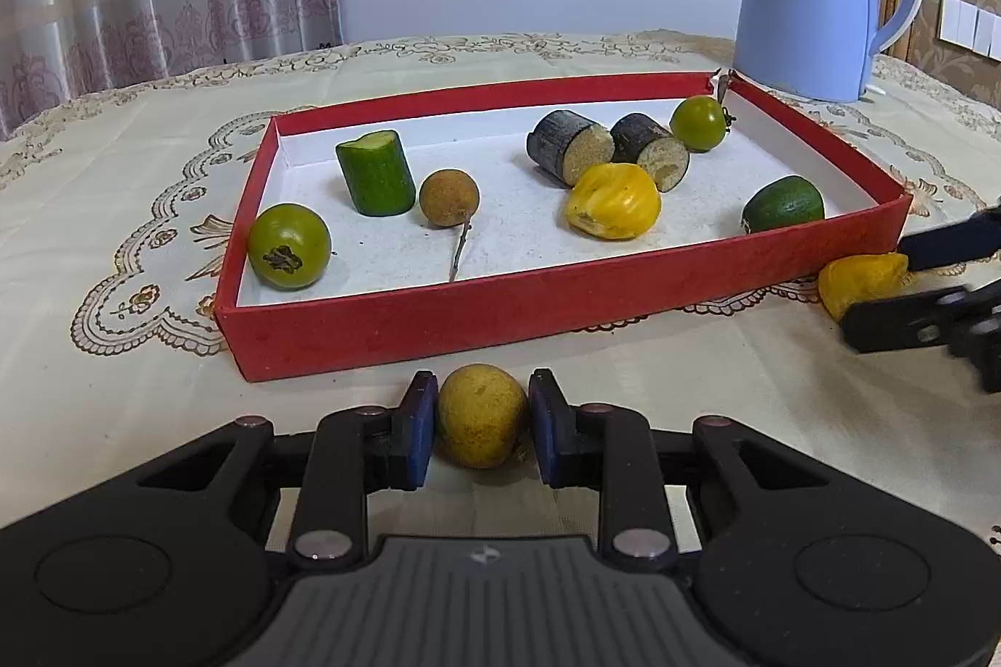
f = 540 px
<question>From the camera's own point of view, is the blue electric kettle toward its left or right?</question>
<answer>Right.</answer>
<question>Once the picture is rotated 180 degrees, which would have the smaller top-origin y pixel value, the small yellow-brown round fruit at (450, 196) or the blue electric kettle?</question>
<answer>The small yellow-brown round fruit.</answer>
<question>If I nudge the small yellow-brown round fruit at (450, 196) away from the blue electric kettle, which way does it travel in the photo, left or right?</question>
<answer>Left.</answer>
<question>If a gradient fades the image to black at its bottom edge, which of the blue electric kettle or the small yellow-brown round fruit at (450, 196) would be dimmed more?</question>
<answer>The small yellow-brown round fruit.</answer>
